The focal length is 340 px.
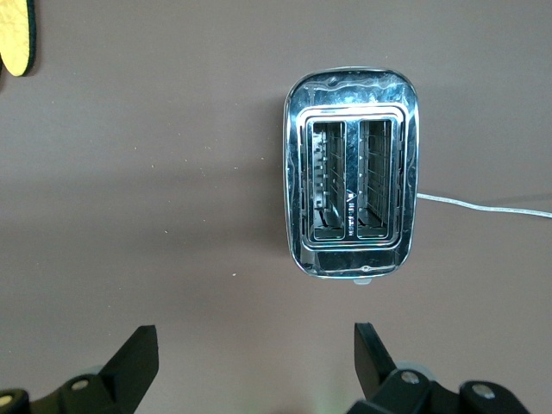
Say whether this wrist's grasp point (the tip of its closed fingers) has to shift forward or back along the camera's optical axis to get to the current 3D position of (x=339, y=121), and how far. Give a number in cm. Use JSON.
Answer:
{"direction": "forward", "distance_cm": 20.8}

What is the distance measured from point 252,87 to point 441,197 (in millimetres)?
370

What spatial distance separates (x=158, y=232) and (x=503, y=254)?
61.9cm

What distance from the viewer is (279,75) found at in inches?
21.14

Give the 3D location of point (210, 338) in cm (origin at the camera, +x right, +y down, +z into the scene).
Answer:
(-13.2, 25.3, 64.7)

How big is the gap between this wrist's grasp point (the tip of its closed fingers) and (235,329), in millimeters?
513

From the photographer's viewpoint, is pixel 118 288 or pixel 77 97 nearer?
pixel 77 97

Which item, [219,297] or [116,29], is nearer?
[116,29]

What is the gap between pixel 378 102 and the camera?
1.198ft

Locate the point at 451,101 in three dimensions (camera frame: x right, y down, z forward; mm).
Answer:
(281, -174, 537)

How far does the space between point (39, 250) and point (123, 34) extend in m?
0.416

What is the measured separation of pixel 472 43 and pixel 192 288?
0.627m

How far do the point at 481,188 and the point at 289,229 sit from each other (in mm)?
374

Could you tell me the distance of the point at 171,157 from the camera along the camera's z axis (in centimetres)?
57.1

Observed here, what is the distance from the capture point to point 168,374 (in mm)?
669

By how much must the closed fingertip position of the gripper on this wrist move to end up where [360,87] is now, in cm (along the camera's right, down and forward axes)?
(10.1, -19.2, 19.9)

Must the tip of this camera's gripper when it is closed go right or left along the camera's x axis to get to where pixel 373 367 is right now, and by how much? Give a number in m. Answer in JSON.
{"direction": "right", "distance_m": 0.044}

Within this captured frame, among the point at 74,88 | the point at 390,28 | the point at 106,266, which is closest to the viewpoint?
the point at 390,28

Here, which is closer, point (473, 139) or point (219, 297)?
point (473, 139)

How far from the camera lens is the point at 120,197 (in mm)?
587

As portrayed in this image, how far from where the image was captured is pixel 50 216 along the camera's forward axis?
1.961 ft

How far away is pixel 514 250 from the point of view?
0.587 metres

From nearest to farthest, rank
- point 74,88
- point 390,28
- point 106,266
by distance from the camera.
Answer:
point 390,28
point 74,88
point 106,266

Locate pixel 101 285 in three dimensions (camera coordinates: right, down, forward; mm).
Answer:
(-334, 147, 626)

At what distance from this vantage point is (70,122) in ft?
1.846

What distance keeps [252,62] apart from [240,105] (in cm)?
7.0

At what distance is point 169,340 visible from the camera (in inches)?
25.61
